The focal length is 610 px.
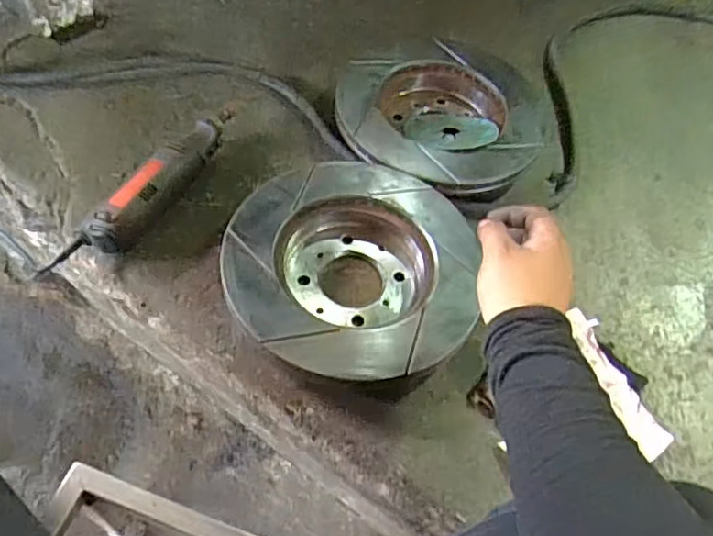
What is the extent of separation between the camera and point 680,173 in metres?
0.790

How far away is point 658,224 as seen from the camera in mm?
744

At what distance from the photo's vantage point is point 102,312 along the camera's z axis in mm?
822

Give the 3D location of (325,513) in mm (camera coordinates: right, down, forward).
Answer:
(-36, 287, 720)

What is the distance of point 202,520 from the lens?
510 millimetres

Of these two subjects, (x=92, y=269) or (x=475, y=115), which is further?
(x=475, y=115)

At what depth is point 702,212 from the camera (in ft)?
2.515

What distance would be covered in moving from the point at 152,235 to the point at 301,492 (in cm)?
34.8

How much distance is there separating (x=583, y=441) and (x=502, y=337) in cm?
8.4

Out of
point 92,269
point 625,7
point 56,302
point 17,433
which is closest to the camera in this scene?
point 92,269

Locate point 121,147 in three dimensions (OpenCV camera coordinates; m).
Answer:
(-0.269, -0.138, 0.702)

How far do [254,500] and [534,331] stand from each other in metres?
0.474

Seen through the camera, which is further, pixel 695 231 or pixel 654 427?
pixel 695 231

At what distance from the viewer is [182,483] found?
0.720 metres

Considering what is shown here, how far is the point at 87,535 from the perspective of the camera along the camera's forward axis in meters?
0.672

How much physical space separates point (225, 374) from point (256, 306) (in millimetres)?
86

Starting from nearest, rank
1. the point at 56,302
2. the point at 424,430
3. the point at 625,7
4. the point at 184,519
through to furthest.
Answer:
the point at 184,519 → the point at 424,430 → the point at 56,302 → the point at 625,7

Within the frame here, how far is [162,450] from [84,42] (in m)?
0.526

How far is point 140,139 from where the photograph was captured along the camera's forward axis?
2.330 feet

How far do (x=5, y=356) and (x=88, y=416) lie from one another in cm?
14.0

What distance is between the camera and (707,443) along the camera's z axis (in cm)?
57.8

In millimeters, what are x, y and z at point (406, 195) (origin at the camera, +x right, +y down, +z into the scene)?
(54, -77, 661)

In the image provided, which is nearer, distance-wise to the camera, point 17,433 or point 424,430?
point 424,430
